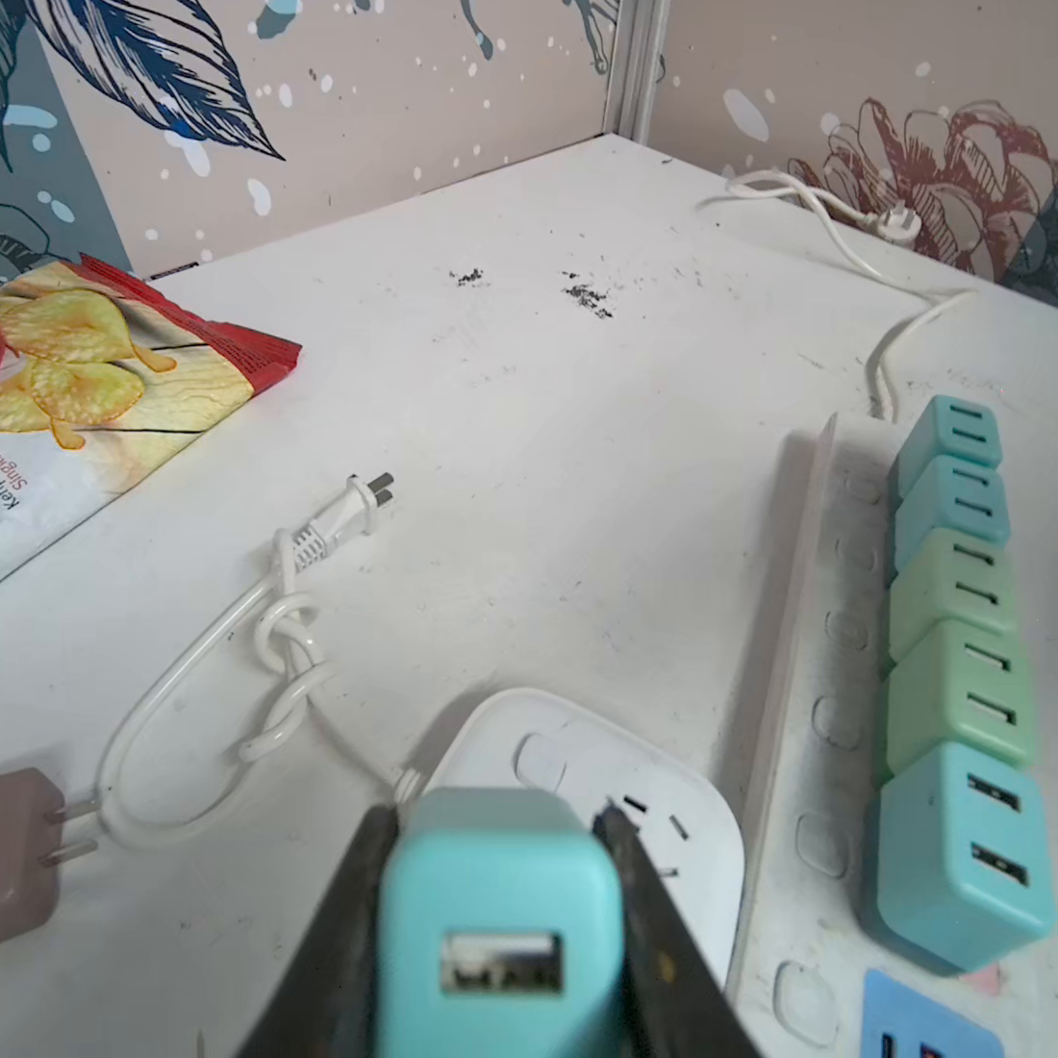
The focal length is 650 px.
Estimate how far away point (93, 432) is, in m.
0.317
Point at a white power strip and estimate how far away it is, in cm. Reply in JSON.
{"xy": [531, 739], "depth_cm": 21.8}
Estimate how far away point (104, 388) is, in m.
0.330
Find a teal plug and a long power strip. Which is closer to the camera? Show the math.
Teal plug: pixel (499, 944), depth ≈ 6.7 cm
Long power strip: pixel (807, 955), depth ≈ 18.2 cm
Depths: 6.7 < 18.2
Closer to the camera: teal plug
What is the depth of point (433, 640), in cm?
28.2
